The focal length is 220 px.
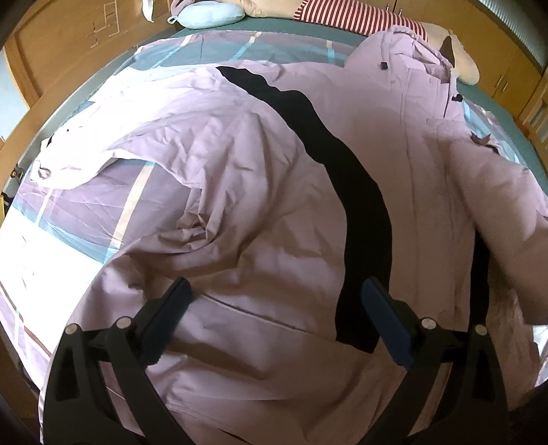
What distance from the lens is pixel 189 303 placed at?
106 mm

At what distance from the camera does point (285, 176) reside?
0.185 m

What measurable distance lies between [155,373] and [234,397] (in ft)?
0.147

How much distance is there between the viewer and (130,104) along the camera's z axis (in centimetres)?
23.4

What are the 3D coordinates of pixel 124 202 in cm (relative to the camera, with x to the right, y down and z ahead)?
(-16.5, -2.2, 19.5)

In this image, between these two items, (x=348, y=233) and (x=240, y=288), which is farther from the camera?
(x=348, y=233)

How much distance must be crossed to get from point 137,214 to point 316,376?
0.699ft

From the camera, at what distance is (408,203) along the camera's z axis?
0.186 metres

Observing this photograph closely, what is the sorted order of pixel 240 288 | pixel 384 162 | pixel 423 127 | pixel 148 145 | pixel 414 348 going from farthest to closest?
pixel 423 127, pixel 384 162, pixel 148 145, pixel 240 288, pixel 414 348

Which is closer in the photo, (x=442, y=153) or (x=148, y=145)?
(x=148, y=145)

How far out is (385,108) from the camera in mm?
249

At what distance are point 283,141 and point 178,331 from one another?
0.595ft

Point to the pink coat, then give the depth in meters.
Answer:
(240, 212), 0.152 meters

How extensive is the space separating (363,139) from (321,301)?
18.4 centimetres

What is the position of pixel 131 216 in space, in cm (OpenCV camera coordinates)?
(-14.8, -0.6, 18.9)

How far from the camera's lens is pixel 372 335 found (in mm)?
129

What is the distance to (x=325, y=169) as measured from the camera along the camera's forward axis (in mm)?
198

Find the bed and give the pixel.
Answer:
[65, 219]

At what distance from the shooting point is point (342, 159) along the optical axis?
0.671 feet
